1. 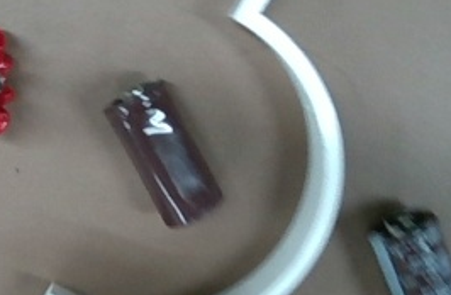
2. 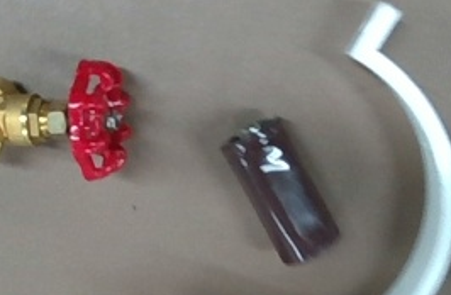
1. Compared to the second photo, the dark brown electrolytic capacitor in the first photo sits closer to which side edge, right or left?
left
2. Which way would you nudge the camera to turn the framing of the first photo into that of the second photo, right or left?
left
